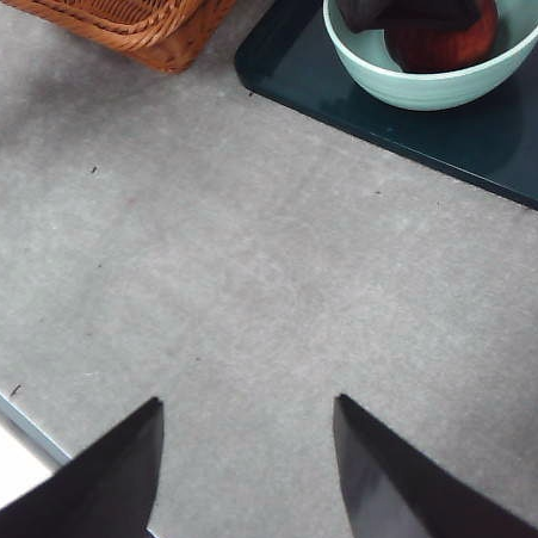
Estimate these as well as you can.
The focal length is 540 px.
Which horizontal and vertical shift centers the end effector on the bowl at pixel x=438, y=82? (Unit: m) right 0.098, then up 0.068
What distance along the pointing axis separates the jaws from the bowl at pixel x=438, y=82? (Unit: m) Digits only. 0.190
